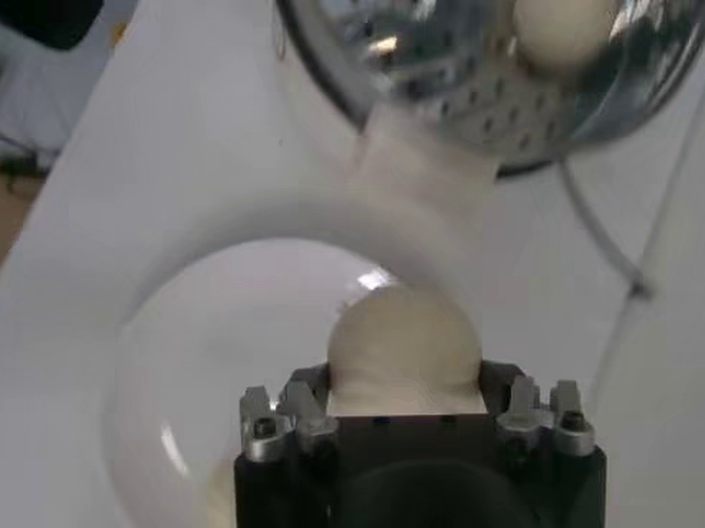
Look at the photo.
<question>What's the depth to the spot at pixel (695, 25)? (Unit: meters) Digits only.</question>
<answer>0.288</answer>
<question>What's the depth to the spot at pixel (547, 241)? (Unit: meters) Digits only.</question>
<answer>0.520</answer>
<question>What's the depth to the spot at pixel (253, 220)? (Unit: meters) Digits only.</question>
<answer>0.461</answer>
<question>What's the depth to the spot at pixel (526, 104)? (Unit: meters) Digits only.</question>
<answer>0.351</answer>
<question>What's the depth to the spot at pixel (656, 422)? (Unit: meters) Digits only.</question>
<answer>0.451</answer>
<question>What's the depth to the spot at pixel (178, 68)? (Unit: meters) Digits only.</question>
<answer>0.449</answer>
